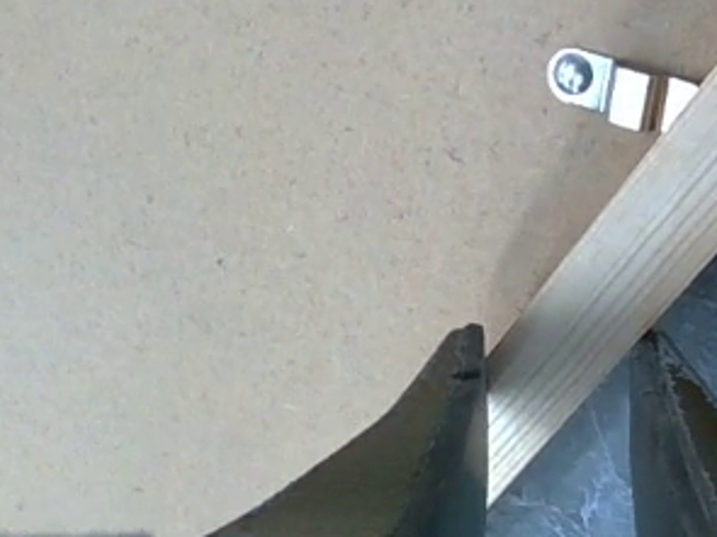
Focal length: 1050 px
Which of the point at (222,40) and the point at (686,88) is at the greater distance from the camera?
The point at (222,40) is farther.
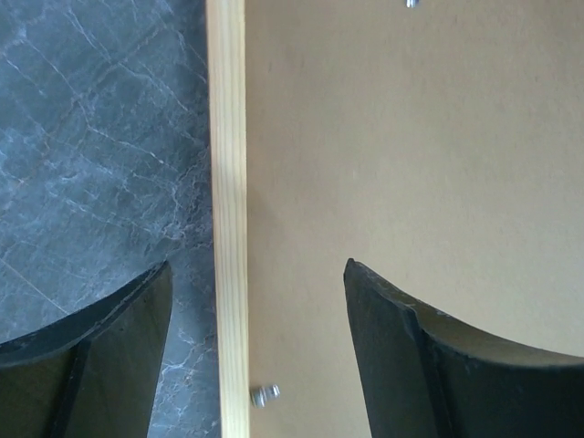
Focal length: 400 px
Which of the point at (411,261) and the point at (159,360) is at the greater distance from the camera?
The point at (411,261) is farther.
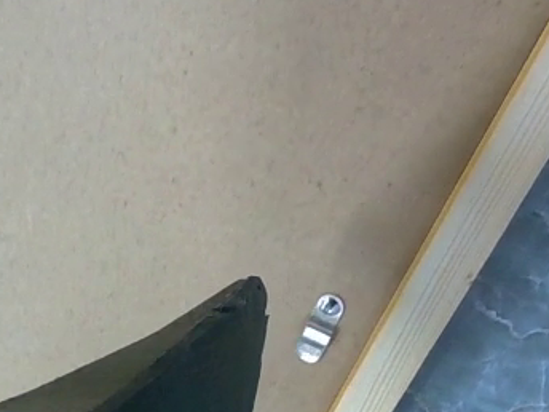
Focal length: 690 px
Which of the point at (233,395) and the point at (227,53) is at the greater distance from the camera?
The point at (227,53) is farther.
